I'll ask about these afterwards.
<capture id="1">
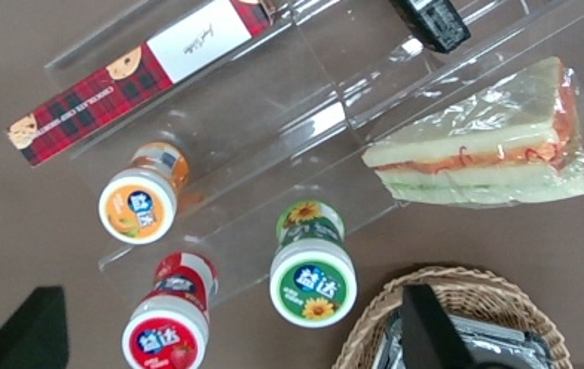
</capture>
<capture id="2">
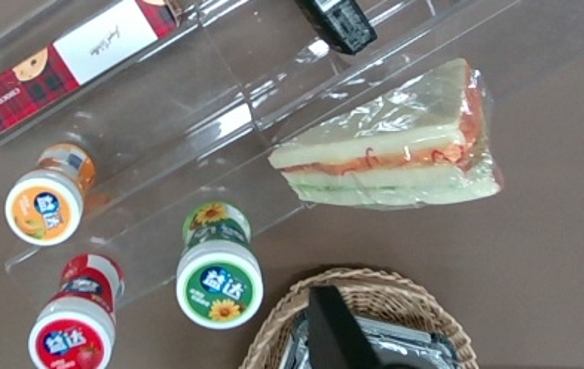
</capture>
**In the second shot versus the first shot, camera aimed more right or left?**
right

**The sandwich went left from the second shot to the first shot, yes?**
no

